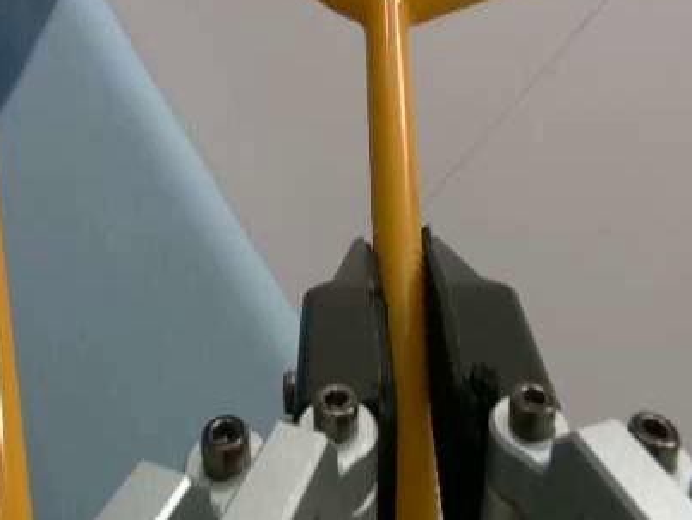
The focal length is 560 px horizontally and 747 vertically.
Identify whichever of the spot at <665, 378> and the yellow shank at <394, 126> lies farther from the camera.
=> The spot at <665, 378>.
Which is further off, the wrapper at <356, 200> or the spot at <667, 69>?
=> The camera can't see the wrapper from here.
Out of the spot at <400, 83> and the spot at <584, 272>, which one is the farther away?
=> The spot at <584, 272>.
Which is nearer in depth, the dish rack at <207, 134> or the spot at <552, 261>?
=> I don't see a dish rack.
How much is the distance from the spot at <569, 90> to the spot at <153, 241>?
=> ~57.4 centimetres.
